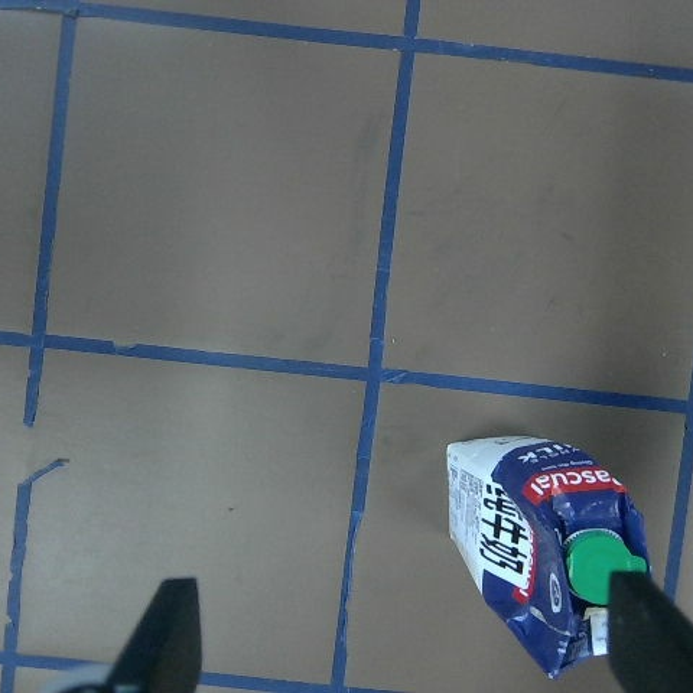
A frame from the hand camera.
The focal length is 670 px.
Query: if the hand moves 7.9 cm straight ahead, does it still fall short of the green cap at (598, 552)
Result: yes
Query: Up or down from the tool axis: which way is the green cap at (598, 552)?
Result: It's down in the gripper's frame.
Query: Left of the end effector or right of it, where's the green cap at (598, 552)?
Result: Right, as far as I can tell.
